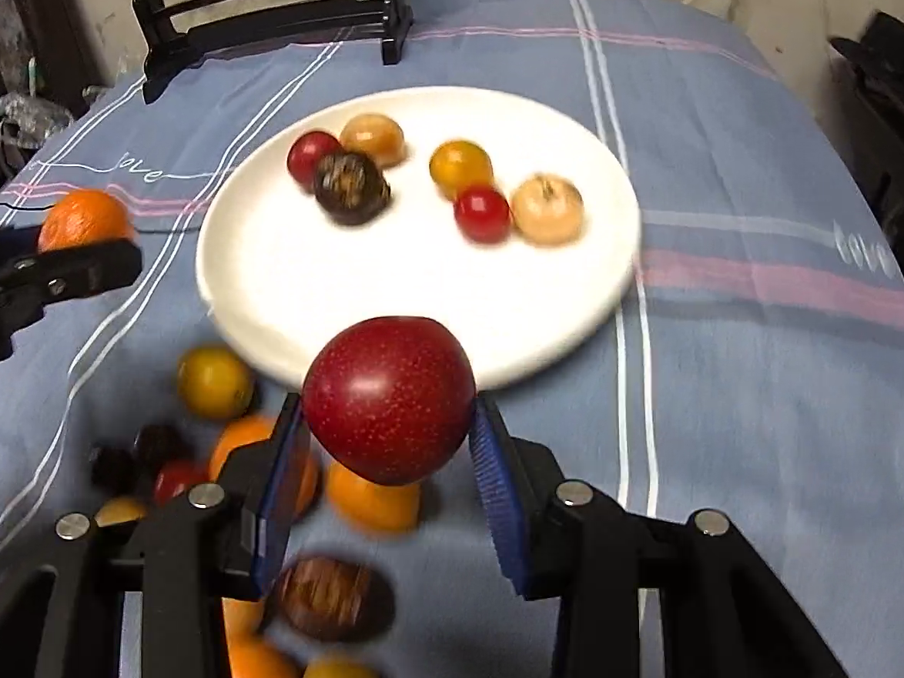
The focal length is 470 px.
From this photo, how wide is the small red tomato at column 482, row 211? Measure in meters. 0.031
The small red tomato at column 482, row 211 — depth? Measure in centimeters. 25.3
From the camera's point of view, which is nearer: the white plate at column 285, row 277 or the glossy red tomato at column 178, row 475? glossy red tomato
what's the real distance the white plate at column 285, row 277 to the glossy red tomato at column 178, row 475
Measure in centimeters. 13.3
